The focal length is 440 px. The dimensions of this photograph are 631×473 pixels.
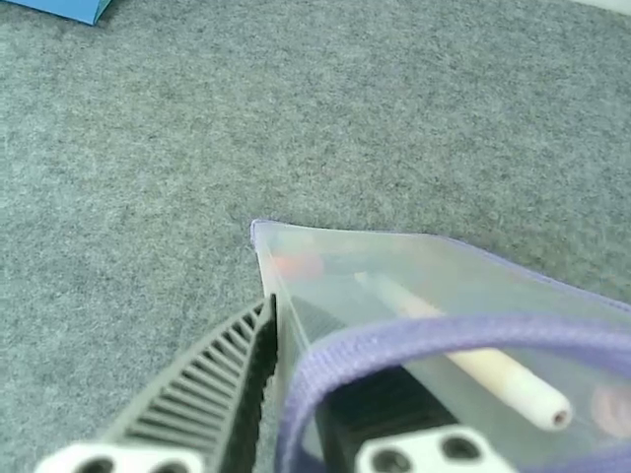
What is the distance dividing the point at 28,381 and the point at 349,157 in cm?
24.2

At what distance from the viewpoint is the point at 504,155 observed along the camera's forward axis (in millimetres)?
332

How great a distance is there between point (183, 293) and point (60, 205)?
0.330ft

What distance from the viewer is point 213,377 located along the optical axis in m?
0.10

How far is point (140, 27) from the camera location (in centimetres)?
34.6

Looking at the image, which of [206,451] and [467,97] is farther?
[467,97]

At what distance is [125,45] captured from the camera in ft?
1.11

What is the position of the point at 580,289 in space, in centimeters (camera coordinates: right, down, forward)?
(17.8, 3.5, 29.7)

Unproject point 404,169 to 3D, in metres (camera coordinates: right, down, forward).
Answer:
(0.066, -0.048, 0.320)

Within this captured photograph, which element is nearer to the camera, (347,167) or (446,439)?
(446,439)

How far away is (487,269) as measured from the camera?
0.915ft

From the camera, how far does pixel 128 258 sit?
27.9 cm

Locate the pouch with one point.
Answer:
(424, 277)

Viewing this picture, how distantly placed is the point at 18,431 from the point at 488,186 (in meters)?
0.33

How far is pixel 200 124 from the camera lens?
31.9cm

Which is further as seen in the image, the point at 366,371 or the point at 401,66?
the point at 401,66

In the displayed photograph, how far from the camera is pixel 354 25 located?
36.6 cm

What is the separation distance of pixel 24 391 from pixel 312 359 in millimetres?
226
